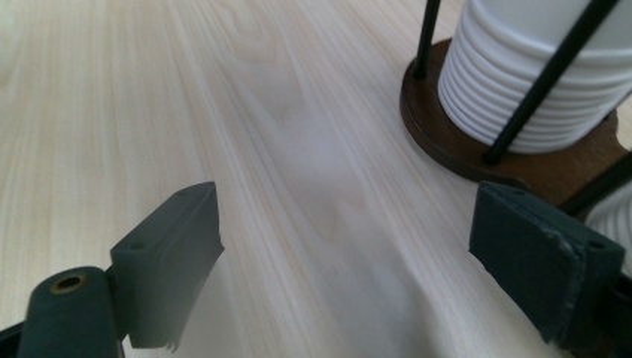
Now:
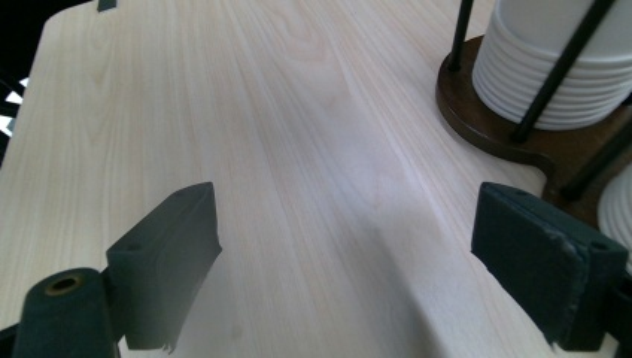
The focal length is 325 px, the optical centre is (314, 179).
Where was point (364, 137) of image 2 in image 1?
[320, 156]
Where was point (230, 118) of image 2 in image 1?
[164, 131]
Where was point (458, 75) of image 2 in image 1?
[424, 83]
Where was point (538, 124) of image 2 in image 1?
[513, 146]
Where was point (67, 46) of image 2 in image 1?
out of view
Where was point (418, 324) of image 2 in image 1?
out of view
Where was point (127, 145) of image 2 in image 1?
[34, 165]
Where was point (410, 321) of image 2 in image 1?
out of view
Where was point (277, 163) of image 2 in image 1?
[218, 187]
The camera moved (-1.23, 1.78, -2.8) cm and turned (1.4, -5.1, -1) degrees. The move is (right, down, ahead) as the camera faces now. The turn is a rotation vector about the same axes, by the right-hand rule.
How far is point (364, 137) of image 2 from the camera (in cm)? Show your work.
In image 1: (320, 156)
Lens distortion: small
With the camera's turn undone = (320, 156) rotated by (-1.4, 5.1, 1) degrees = (349, 164)
Shift in y = 164 - 137 = 27 px
Pixels from centre = 164 - 179 = -15 px
Depth = (focal length * move down - pixels from centre * move ahead) / shift = (325 * 1.78 - (-15) * (-2.8)) / 27 = (578.5 - 42) / 27 = 536.5 / 27 = 19.9 cm
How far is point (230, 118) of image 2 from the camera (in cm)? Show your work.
In image 1: (164, 131)
Lens distortion: small
With the camera's turn undone = (164, 131) rotated by (-1.4, 5.1, 1) degrees = (199, 138)
Shift in x = 199 - 230 = -31 px
Pixels from centre = 199 - 314 = -115 px
Depth = (focal length * move right - pixels from centre * move ahead) / shift = (325 * (-1.23) - (-115) * (-2.8)) / (-31) = (-399.75 - 322) / (-31) = -721.75 / (-31) = 23.3 cm
